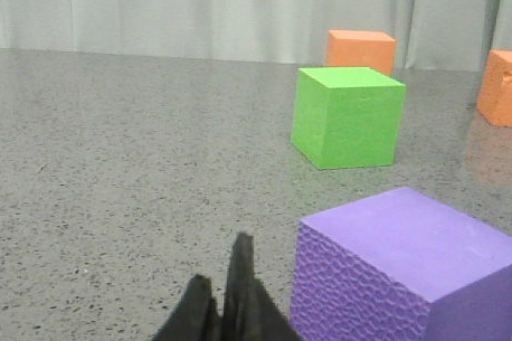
Sliding the green cube located at (348, 107) over to the block located at (410, 289) would move it in the image in this vertical direction: down.
versus the green cube located at (348, 107), the block located at (410, 289) in camera depth: closer
